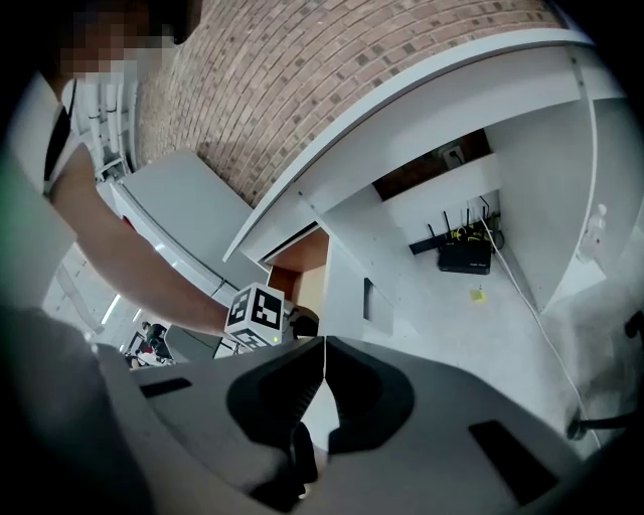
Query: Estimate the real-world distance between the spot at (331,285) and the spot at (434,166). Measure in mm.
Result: They're about 710 mm apart.
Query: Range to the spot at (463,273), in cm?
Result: 60.0 cm or so.
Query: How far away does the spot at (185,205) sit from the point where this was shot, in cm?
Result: It's roughly 63.2 cm from the lens.
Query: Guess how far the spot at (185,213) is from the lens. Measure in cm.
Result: 62.7 cm from the camera.
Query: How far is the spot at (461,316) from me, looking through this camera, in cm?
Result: Close to 52.5 cm.
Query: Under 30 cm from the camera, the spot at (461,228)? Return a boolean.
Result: False
